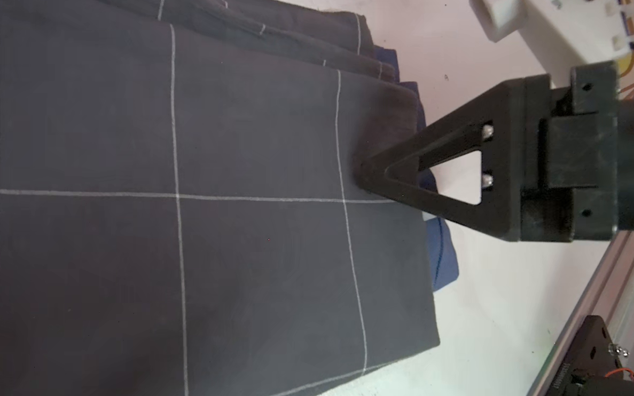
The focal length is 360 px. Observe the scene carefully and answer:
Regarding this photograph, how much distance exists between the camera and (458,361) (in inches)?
10.91

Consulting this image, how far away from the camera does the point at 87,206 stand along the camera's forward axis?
5.08 inches

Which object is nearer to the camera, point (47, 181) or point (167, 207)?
point (47, 181)

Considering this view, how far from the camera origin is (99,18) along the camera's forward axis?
145 mm

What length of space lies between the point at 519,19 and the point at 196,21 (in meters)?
0.173

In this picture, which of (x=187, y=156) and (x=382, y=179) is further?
(x=382, y=179)

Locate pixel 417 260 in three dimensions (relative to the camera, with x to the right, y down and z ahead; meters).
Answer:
(0.061, 0.038, 0.240)

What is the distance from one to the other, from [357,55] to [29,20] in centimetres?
18.5

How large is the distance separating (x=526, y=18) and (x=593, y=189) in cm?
10.2

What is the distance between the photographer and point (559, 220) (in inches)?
7.14

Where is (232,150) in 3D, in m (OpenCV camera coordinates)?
(-0.042, -0.022, 0.172)

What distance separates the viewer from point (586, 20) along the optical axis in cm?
21.1

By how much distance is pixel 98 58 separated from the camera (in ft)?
0.466

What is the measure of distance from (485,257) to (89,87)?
31.1 centimetres

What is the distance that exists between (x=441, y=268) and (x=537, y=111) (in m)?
0.120

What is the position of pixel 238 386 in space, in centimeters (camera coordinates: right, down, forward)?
(-3.5, 7.8, 14.9)

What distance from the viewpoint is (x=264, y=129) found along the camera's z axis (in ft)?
0.612

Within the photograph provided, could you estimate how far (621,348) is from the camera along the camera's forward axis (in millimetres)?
435

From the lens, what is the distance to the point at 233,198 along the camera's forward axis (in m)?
0.167

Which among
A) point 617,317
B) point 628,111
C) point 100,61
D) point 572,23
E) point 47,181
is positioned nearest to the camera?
point 47,181

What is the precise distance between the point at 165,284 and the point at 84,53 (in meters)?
0.097

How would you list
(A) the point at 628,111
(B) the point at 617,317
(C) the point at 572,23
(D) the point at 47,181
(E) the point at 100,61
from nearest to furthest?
1. (D) the point at 47,181
2. (E) the point at 100,61
3. (A) the point at 628,111
4. (C) the point at 572,23
5. (B) the point at 617,317
